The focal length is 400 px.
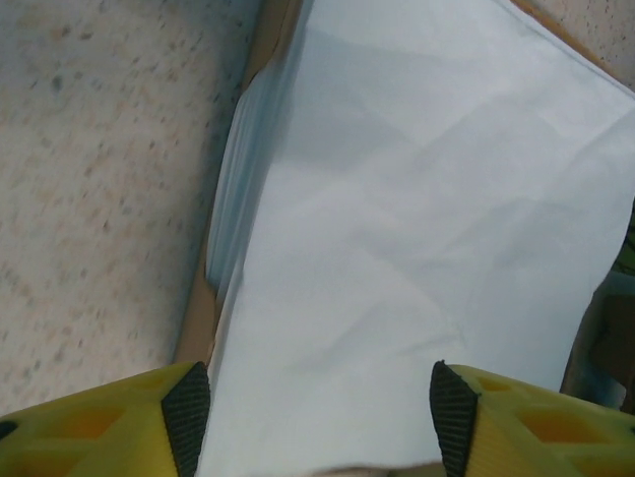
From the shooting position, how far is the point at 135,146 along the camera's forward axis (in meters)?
0.162

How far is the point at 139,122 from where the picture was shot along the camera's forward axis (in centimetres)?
16.2

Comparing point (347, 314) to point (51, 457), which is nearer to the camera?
point (51, 457)

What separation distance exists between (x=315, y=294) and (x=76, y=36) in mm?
133

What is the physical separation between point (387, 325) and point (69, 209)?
0.136 m

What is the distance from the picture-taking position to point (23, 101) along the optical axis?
14.4 cm

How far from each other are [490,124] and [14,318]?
0.209 m

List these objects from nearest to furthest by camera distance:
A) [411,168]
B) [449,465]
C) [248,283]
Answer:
[449,465] → [248,283] → [411,168]

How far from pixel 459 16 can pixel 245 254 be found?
0.395 ft

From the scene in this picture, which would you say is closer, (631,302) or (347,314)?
(347,314)

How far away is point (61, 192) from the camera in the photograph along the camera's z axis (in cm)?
15.4

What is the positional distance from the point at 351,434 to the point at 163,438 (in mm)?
111

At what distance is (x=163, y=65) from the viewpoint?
0.162 m

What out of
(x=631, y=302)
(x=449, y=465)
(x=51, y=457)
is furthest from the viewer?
(x=631, y=302)

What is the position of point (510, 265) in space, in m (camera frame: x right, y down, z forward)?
(0.091, 0.013, 0.186)

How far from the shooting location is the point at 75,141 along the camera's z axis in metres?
0.153

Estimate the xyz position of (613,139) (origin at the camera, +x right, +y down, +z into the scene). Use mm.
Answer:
(152, -51, 202)

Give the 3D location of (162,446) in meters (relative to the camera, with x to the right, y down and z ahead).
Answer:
(-0.027, 0.036, 0.068)

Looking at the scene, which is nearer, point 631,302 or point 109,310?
point 109,310

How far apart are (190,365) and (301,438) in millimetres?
85

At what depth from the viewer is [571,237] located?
0.200 metres

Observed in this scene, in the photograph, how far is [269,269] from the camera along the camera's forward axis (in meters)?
0.135

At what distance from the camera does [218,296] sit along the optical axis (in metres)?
0.137
